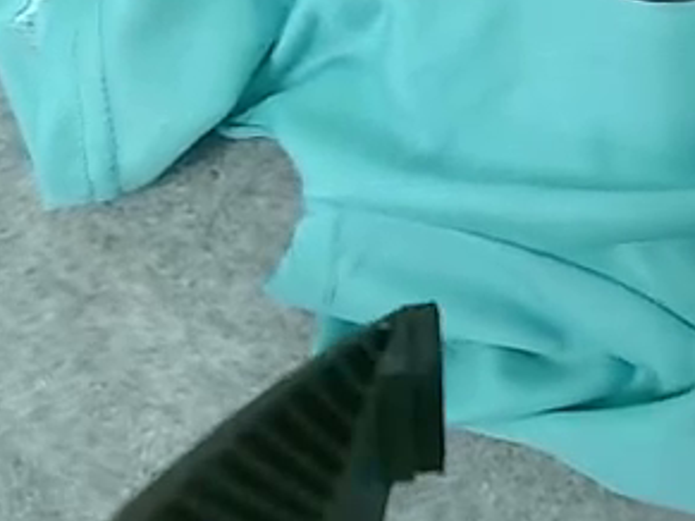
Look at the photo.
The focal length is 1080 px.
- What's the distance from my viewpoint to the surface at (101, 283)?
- around 279 mm
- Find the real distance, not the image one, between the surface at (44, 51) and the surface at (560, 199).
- around 120 mm
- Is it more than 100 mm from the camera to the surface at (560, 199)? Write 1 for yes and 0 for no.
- 1
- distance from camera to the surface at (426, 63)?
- around 232 mm
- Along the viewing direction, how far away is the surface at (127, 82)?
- around 242 mm
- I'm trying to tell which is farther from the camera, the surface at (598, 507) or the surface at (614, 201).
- the surface at (598, 507)
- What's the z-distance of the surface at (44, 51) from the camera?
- around 249 mm
